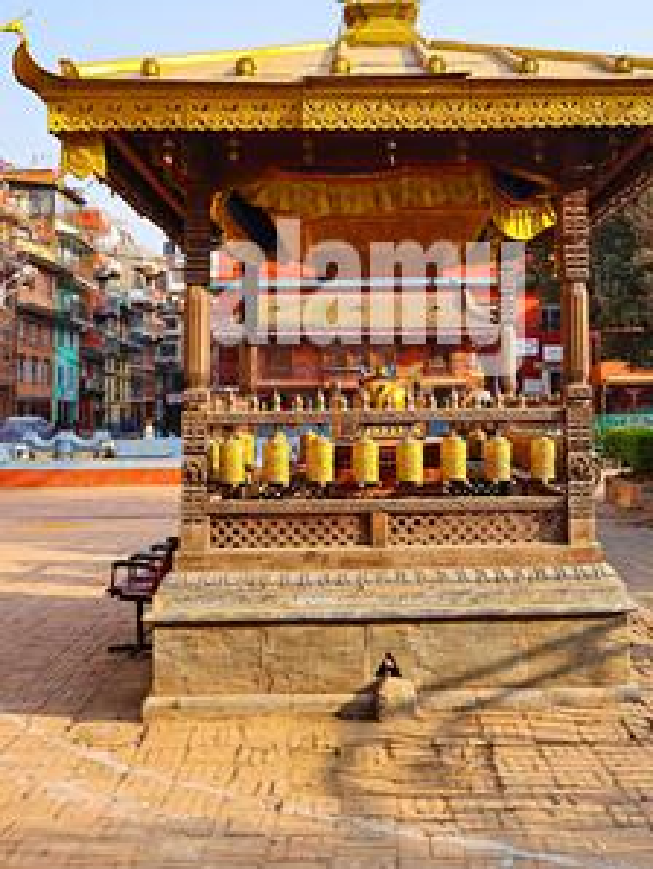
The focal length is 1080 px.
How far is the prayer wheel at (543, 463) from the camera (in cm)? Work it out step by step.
Endpoints: (542, 436), (542, 485)
True span ≈ 39.5 cm
Apparent span = 485 − 436 = 49 px
Depth = focal length × true span ÷ apparent span = 1080 × 39.5 ÷ 49 = 870.6 cm
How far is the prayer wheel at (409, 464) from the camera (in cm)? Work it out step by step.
Endpoints: (410, 436), (409, 486)
True span ≈ 40.7 cm
Apparent span = √((410 − 409)² + (486 − 436)²) = 50 px
Depth = focal length × true span ÷ apparent span = 1080 × 40.7 ÷ 50 = 879.1 cm
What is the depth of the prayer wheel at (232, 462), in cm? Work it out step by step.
Endpoints: (231, 436), (234, 487)
True span ≈ 40.8 cm
Apparent span = √((234 − 231)² + (487 − 436)²) = 51 px
Depth = focal length × true span ÷ apparent span = 1080 × 40.8 ÷ 51 = 864.0 cm
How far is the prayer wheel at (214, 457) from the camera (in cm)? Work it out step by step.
Endpoints: (214, 438), (213, 481)
True span ≈ 34.8 cm
Apparent span = √((214 − 213)² + (481 − 438)²) = 43 px
Depth = focal length × true span ÷ apparent span = 1080 × 34.8 ÷ 43 = 874.0 cm
